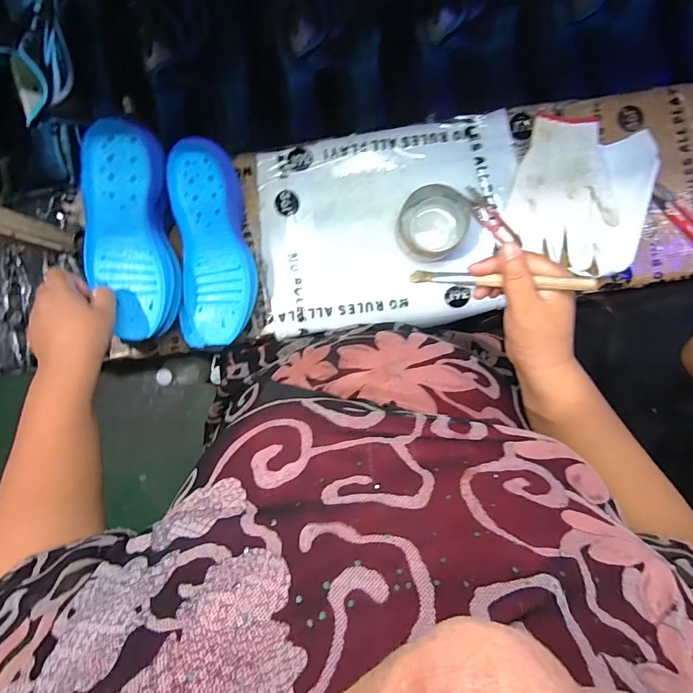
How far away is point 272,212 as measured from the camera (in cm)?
54.6

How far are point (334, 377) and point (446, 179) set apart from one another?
0.327 m

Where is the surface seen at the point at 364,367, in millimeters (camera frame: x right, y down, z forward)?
(17, 20, 392)

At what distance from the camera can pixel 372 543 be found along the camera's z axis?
0.211 meters

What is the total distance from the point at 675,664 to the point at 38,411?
48.3 cm

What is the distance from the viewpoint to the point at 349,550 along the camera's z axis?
0.207 meters

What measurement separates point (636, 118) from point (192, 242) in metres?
0.593

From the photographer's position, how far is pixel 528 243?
1.777 feet

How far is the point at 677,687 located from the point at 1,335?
2.403 ft

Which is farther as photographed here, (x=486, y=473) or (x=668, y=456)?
(x=668, y=456)

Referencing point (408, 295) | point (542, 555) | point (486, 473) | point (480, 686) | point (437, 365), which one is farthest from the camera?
point (408, 295)

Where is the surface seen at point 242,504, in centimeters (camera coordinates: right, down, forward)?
(-6.0, 9.1, 24.0)

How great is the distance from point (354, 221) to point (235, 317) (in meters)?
0.198

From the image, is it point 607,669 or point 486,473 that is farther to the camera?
point 486,473

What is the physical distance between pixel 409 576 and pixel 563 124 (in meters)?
0.568

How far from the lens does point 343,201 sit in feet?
1.802

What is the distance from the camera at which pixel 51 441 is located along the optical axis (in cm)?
38.3

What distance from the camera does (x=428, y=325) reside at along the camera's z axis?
558 millimetres

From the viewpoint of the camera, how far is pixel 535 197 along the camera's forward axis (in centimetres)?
54.0

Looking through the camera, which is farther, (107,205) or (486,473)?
(107,205)

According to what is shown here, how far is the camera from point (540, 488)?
254 millimetres

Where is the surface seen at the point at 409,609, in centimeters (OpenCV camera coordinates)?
(2.8, 11.9, 19.0)

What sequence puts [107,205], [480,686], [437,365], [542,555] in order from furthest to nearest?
[107,205]
[437,365]
[542,555]
[480,686]
